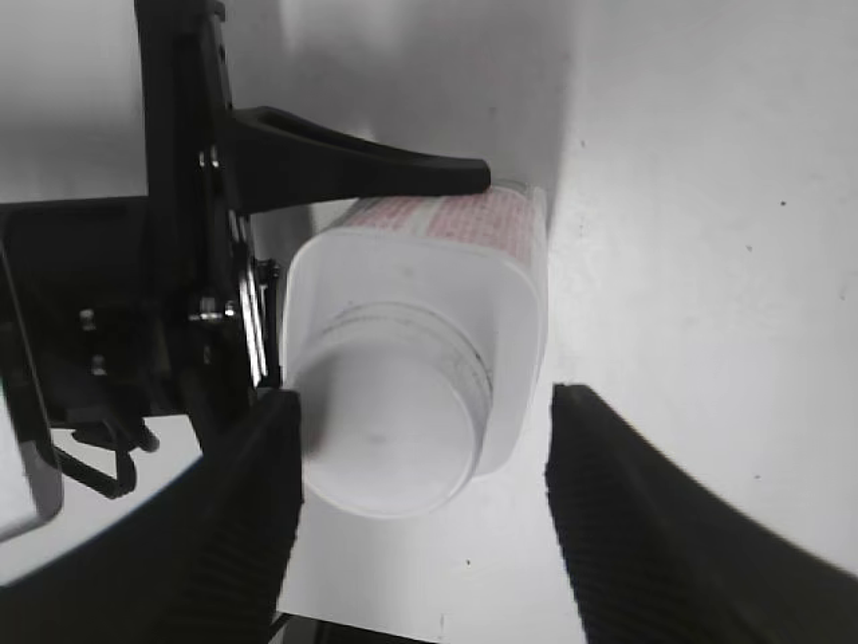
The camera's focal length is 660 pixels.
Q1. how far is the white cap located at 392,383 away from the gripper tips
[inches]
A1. 0.7

